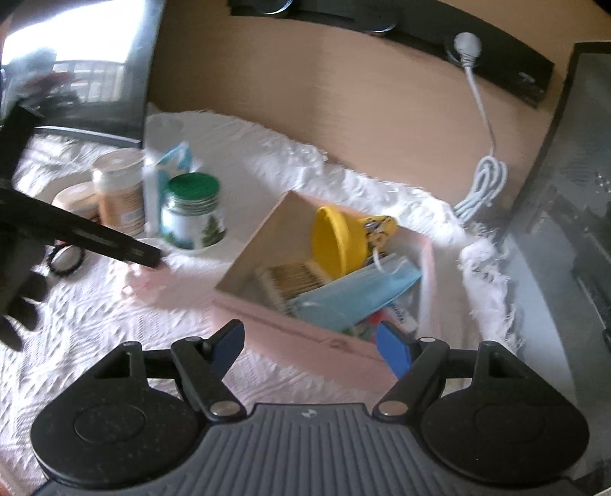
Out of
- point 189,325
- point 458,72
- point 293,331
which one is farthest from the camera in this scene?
point 458,72

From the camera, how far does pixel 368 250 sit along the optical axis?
0.33 meters

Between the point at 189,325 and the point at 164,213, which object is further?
the point at 164,213

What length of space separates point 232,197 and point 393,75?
0.30m

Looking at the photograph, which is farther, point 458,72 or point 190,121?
point 190,121

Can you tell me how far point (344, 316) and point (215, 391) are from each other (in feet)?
0.68

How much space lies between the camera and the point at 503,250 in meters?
0.31

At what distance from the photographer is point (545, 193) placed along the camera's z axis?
0.28m

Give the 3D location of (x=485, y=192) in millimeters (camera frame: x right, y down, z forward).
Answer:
(250, -91, 343)

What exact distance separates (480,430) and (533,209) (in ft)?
1.25

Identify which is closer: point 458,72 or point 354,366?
point 354,366

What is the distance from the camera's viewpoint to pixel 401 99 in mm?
349

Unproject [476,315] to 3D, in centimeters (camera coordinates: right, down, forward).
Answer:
(19.6, 6.9, 28.9)

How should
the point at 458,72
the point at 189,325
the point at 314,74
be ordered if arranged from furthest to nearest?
the point at 314,74 > the point at 458,72 > the point at 189,325

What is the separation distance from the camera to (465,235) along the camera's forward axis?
369mm

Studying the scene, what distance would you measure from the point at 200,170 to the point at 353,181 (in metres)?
0.24

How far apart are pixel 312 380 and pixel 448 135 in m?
0.37

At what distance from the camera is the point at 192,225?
0.30 metres

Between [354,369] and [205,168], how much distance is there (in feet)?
1.16

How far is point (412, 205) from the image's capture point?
0.42m

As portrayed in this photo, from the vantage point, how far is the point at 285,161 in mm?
411

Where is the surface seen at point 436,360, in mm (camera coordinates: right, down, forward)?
(38, 31, 75)

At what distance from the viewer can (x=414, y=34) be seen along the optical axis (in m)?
0.27
